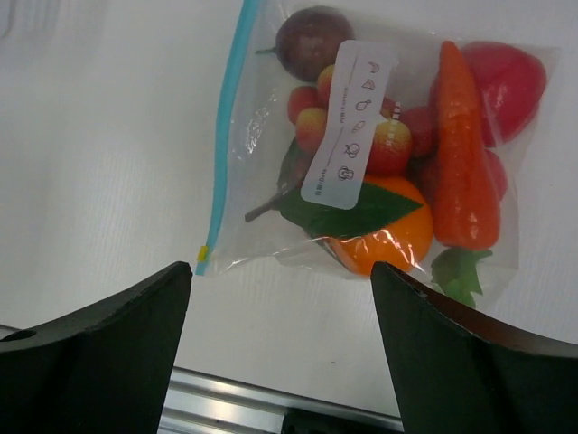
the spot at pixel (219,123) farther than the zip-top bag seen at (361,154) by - 4.1 inches
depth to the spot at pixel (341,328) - 13.2 inches
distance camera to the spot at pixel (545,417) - 2.2 inches
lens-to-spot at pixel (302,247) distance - 13.1 inches
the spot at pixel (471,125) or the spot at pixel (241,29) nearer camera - The spot at pixel (471,125)
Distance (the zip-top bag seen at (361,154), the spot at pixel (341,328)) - 7.2 inches
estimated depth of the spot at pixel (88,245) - 13.7 inches
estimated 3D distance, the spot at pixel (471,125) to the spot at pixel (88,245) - 13.9 inches
